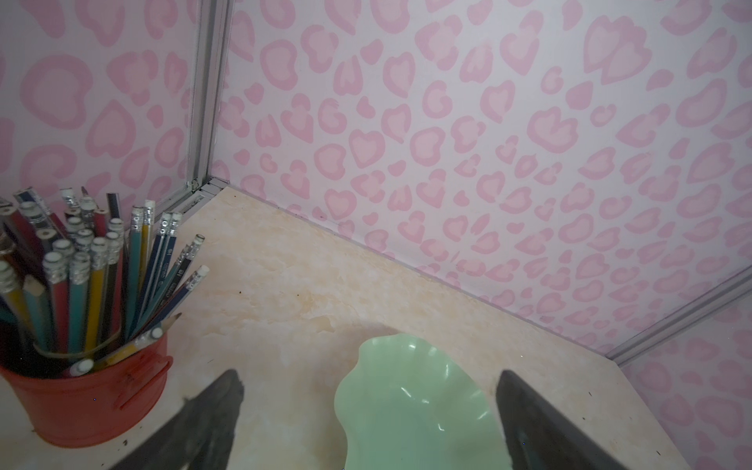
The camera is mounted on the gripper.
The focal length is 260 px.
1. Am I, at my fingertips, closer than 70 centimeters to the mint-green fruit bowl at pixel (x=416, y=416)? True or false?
True
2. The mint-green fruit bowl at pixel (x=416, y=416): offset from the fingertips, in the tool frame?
Right 7.1 centimeters; down 28.1 centimeters; forward 15.4 centimeters
